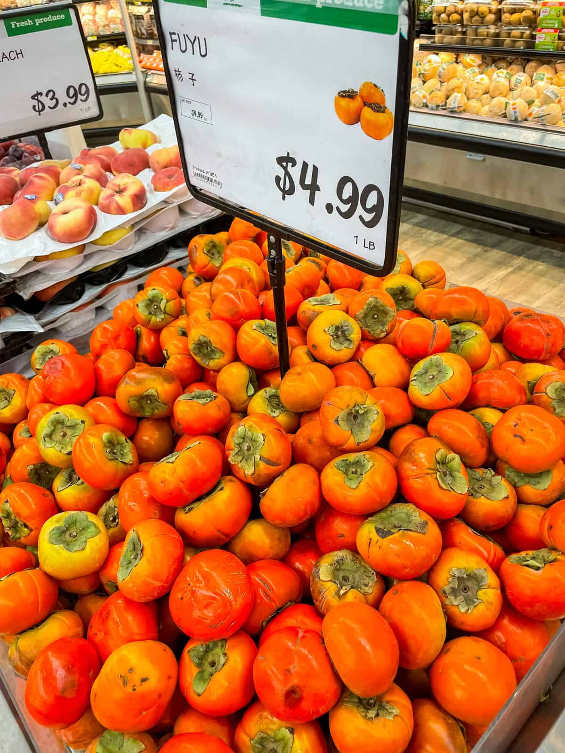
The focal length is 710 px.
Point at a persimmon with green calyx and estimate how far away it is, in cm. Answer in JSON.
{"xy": [466, 589], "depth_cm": 56.6}
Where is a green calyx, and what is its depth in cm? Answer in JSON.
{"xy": [398, 520], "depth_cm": 58.0}
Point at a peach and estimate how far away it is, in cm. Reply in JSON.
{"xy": [72, 220], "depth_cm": 120.4}
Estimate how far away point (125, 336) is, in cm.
85.0
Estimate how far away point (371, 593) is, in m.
0.571
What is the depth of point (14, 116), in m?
1.346
